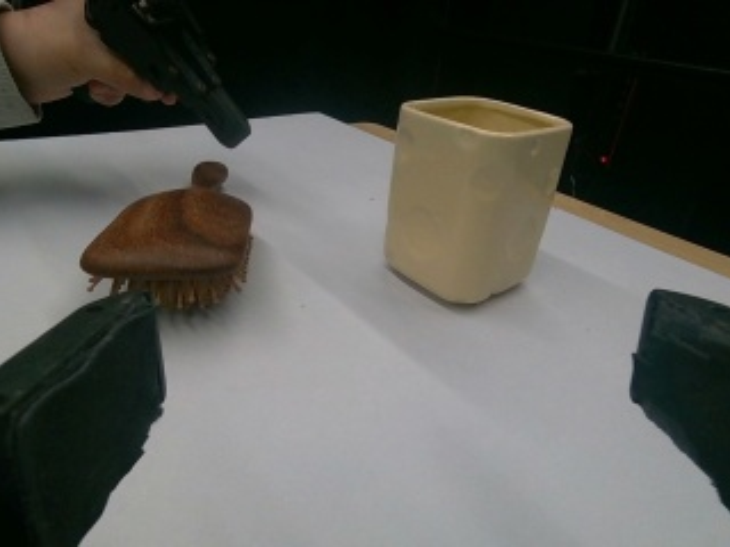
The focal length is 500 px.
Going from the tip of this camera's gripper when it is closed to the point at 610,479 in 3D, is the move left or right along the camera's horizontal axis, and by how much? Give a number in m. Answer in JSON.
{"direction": "right", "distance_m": 0.094}

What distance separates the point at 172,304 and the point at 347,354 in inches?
3.85

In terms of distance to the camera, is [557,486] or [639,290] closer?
[557,486]

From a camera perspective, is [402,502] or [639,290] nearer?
[402,502]

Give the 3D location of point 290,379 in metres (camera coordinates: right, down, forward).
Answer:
(-0.036, 0.052, 0.242)

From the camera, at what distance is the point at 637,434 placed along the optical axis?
9.02 inches

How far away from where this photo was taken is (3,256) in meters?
0.315

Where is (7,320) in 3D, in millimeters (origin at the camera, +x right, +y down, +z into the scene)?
(-192, 25, 261)

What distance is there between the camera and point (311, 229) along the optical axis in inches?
15.39

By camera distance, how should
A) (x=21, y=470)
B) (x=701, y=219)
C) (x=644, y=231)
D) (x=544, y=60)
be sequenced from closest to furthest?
(x=21, y=470), (x=644, y=231), (x=544, y=60), (x=701, y=219)

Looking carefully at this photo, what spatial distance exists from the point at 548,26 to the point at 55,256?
5.190 feet

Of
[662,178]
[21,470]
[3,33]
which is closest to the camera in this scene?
[21,470]

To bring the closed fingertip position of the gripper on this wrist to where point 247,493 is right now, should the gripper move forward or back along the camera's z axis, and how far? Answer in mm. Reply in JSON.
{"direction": "forward", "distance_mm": 74}

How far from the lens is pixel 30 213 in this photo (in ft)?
1.210

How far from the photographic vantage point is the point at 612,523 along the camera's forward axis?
0.188 metres

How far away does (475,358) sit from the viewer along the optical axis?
0.268 metres

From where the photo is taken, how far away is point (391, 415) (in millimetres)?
227

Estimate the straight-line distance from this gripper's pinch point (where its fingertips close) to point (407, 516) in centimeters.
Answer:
11.1

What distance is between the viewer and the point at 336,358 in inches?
10.17

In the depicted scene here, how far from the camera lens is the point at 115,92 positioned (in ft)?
1.232

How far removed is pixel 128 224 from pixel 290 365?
11.8 cm

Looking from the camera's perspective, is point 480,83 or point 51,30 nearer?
point 51,30

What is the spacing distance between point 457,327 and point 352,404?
0.090m

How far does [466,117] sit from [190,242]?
19.6cm

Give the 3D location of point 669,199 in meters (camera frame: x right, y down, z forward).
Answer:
(0.958, -0.234, 1.571)

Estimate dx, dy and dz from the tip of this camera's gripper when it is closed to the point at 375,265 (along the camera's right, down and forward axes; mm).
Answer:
(1, -12, 236)

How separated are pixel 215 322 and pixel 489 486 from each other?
16.5cm
